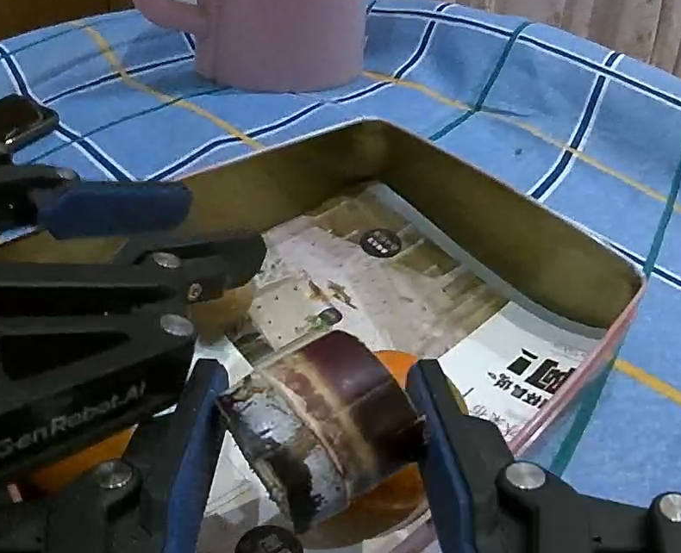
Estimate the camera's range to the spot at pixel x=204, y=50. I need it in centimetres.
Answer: 36.6 cm
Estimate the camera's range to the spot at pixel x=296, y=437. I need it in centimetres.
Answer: 8.8 cm
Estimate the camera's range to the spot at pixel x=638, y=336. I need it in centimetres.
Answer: 20.7 cm
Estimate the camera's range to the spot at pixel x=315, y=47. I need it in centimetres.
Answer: 35.7 cm
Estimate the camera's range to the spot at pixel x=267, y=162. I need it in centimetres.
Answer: 21.2 cm
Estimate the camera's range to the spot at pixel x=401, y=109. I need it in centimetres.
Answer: 35.4 cm
